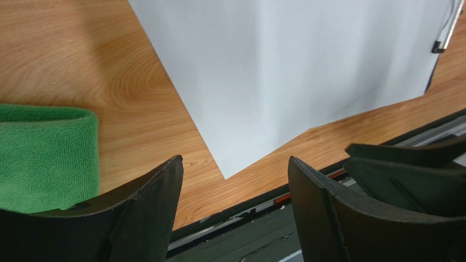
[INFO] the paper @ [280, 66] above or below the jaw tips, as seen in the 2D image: above
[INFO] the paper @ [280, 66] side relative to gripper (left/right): right
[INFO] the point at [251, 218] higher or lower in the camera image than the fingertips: lower
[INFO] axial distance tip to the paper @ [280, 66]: 12.0 centimeters
